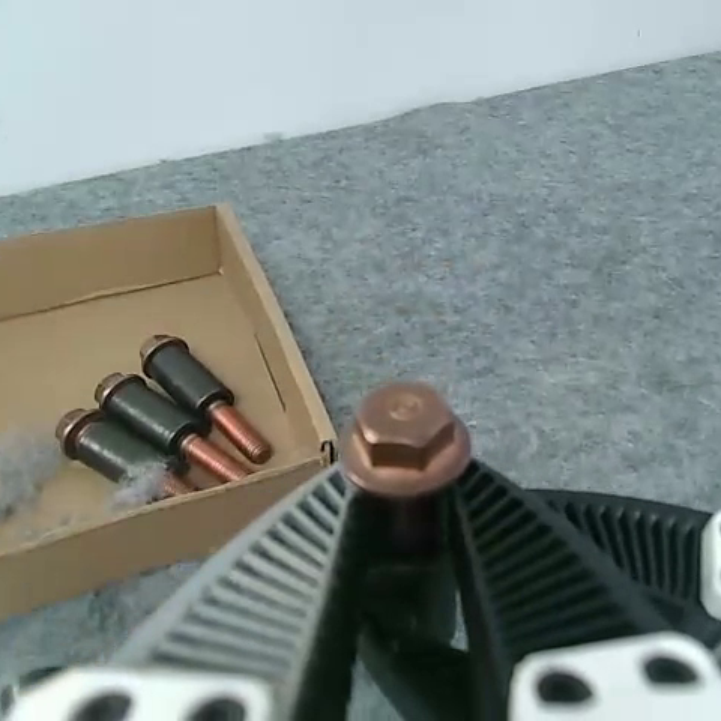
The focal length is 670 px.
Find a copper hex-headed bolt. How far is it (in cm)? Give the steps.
Pixel: (407, 436)
Edges: (353, 483), (448, 407)
Size in the image = √((448 − 353)² + (483 − 407)²) = 122 px
Real size ≈ 2.0 cm
Distance from the camera = focal length × real size / size in the image = 670 × 2.0 / 122 = 11.0 cm
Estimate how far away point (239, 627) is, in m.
0.082
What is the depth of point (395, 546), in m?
0.122
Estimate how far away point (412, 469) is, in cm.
11.5
